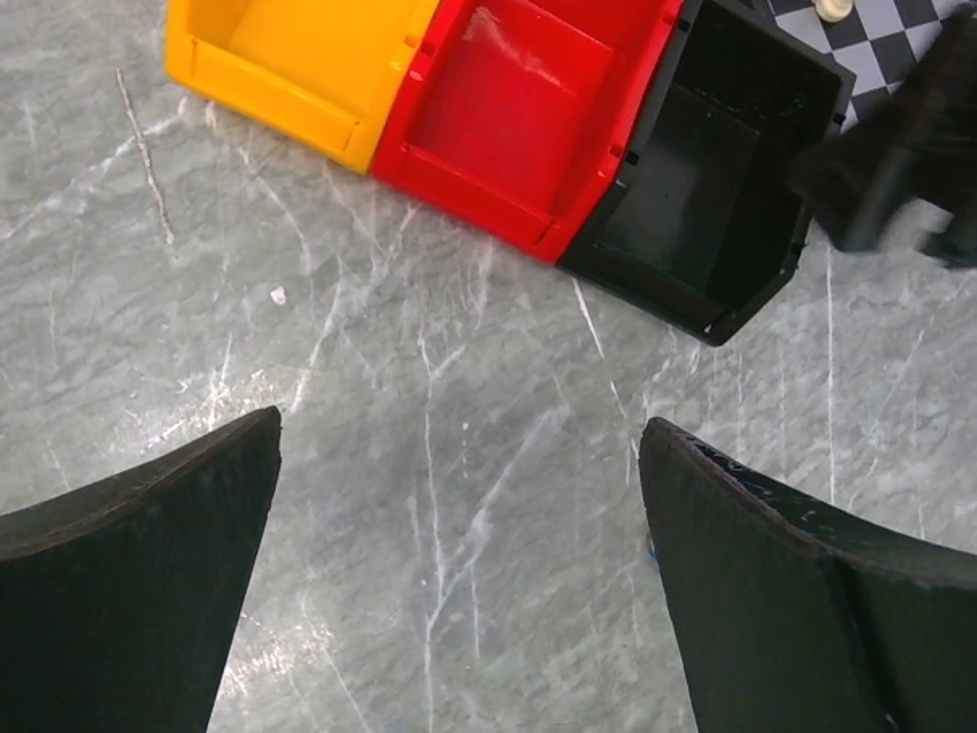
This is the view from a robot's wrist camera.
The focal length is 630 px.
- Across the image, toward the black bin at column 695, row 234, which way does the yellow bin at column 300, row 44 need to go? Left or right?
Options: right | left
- right
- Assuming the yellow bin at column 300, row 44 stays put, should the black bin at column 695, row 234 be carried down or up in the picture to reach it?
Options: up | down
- up
